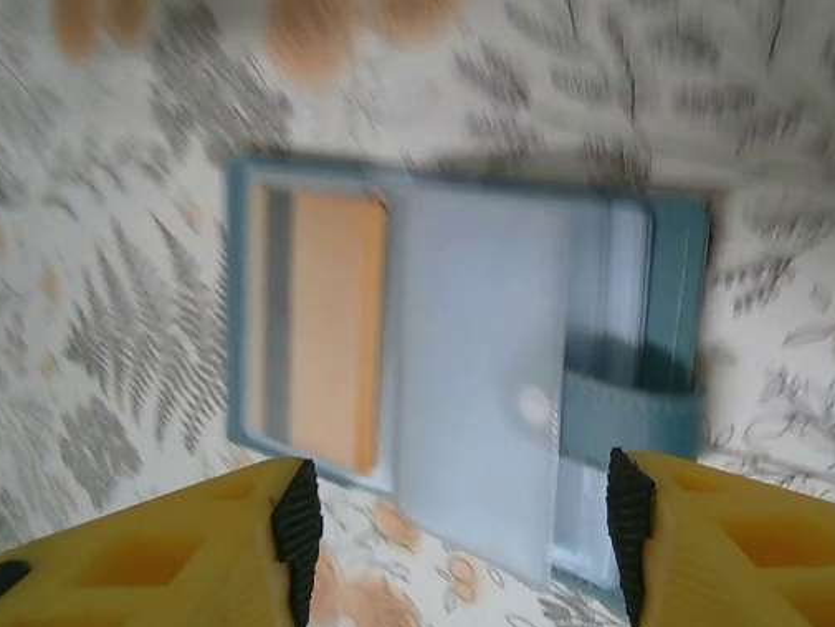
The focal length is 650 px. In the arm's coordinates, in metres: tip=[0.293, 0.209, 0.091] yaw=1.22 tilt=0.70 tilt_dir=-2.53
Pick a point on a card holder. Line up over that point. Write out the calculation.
Card holder: at (453, 341)
Going straight down, the gripper lands at: (611, 385)
Offset right in the picture ≈ -0.047 m
Offset up in the picture ≈ 0.003 m
Picture right, in the arm's axes = (cos(yaw), sin(yaw)) = (cos(1.22), sin(1.22)) = (0.344, 0.939)
Picture up, in the arm's axes = (-sin(yaw), cos(yaw)) = (-0.939, 0.344)
Move = offset right · picture right + offset up · picture up = -0.047 · (0.344, 0.939) + 0.003 · (-0.939, 0.344) = (-0.019, -0.043) m
Goal = tip + move = (0.293, 0.209) + (-0.019, -0.043) = (0.274, 0.166) m
Length of the move = √((-0.019)² + (-0.043)²) = 0.047 m
Lined up already (within 0.02 m)? 0.047 ≥ 0.02, so no
